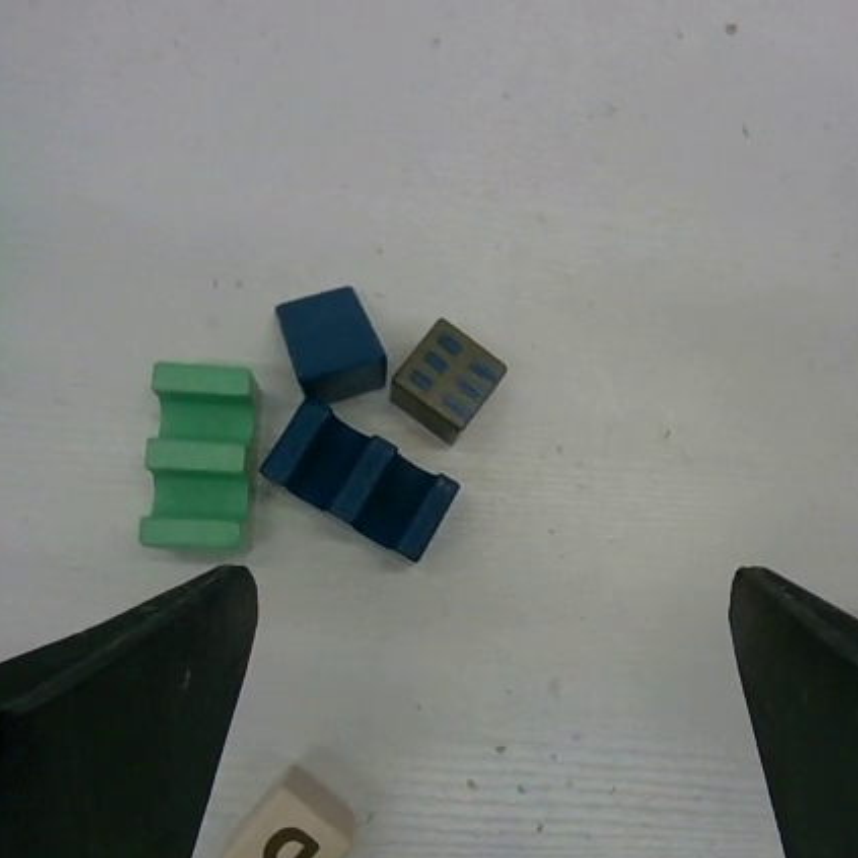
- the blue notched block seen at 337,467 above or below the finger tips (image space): above
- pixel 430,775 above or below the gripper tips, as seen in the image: below
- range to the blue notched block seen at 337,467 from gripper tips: 13.4 cm
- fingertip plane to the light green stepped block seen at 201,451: 9.7 cm
